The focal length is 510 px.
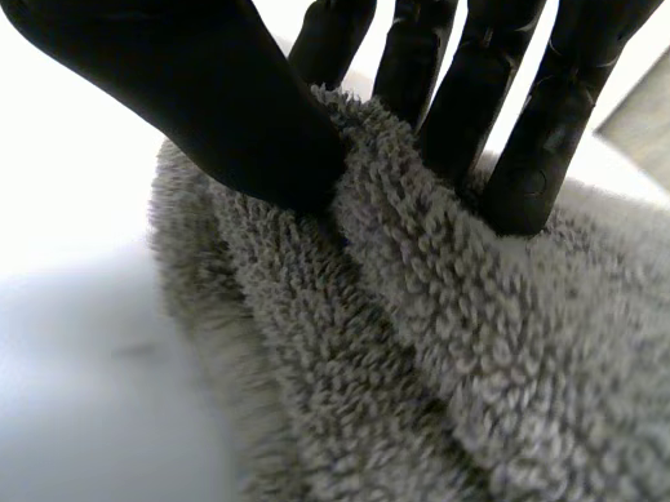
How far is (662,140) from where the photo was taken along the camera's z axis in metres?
0.71

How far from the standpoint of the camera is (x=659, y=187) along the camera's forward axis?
2.301ft

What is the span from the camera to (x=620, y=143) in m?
0.77

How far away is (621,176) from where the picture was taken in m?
0.60

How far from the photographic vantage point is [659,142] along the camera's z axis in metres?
0.71

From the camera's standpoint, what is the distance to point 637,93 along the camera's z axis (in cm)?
76.0
